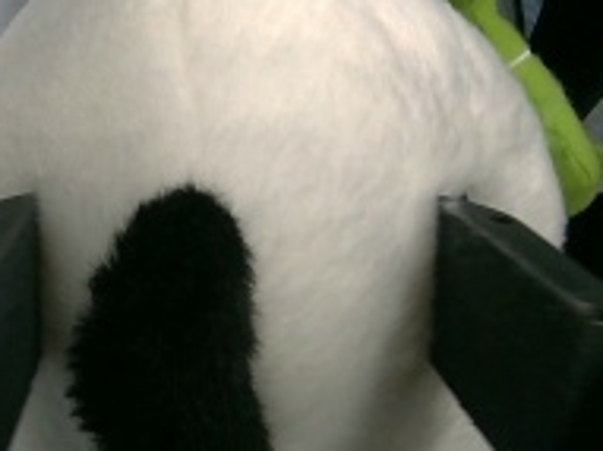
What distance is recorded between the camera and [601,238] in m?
0.415

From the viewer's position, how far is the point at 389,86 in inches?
3.70

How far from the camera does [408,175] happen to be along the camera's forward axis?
96 millimetres

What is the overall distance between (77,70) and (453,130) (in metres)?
0.054

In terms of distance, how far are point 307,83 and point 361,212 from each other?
0.018 meters

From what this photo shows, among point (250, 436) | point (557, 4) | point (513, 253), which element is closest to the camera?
point (513, 253)

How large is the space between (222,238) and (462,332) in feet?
0.109

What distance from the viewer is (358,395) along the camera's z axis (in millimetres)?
97

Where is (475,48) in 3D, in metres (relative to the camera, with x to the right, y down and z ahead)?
(0.031, -0.032, 0.130)

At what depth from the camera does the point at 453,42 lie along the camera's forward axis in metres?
0.127

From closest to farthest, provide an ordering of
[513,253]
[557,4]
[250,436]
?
[513,253] < [250,436] < [557,4]

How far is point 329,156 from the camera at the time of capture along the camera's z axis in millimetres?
89

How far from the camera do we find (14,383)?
81mm

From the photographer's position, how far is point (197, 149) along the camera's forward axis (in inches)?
3.40

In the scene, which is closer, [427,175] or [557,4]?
[427,175]

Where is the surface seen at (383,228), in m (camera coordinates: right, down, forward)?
(0.010, 0.000, 0.094)

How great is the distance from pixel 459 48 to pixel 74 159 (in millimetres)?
72

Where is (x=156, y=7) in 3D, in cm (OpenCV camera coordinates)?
(-2.0, -3.0, 9.0)

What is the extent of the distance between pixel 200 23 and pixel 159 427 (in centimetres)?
6.2

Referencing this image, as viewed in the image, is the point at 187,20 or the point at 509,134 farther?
the point at 509,134

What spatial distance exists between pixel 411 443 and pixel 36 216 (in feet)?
0.208

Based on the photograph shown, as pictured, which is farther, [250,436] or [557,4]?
[557,4]

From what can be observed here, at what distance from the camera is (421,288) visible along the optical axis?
99 mm
